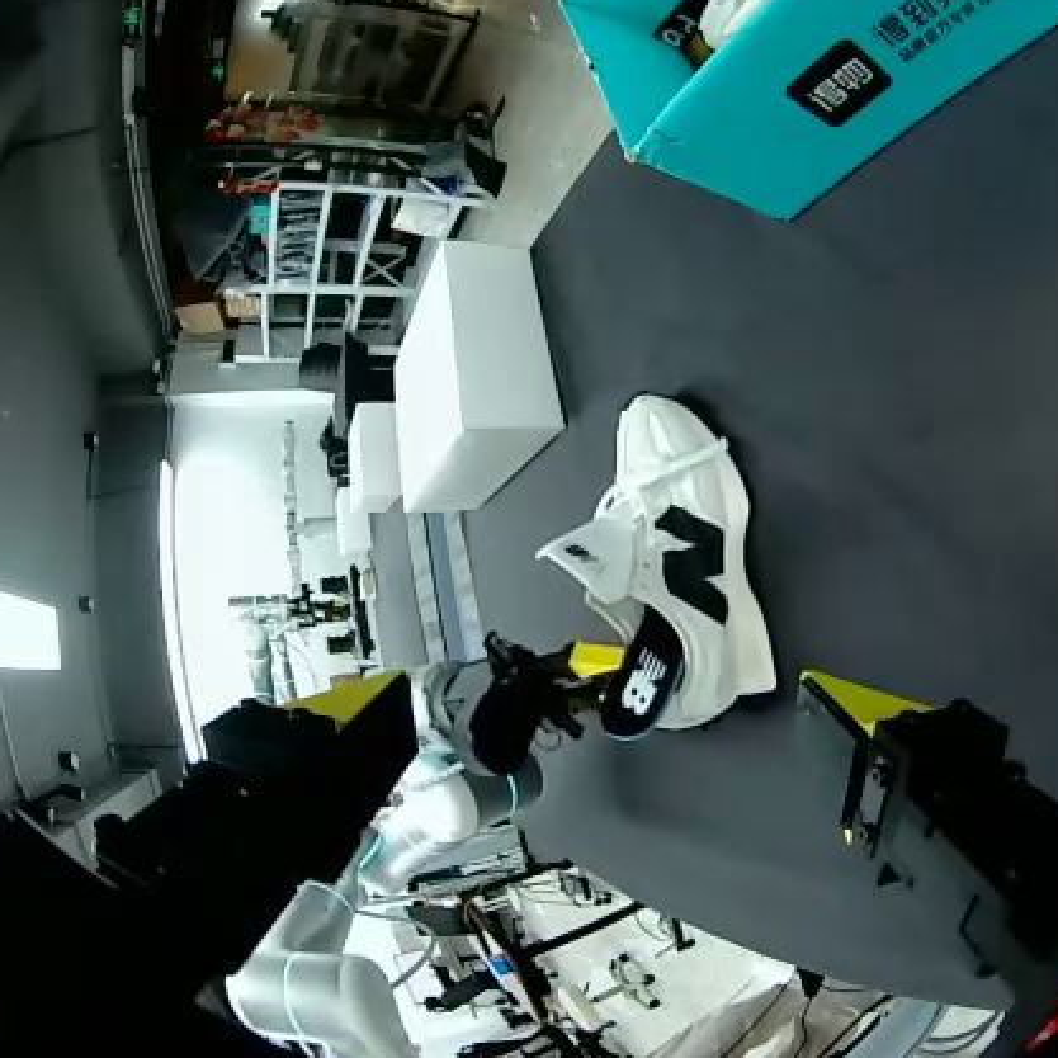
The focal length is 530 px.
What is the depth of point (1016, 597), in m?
0.243
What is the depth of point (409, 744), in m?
0.103
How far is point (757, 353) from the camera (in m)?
0.413
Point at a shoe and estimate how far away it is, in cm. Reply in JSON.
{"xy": [655, 561], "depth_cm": 40.0}
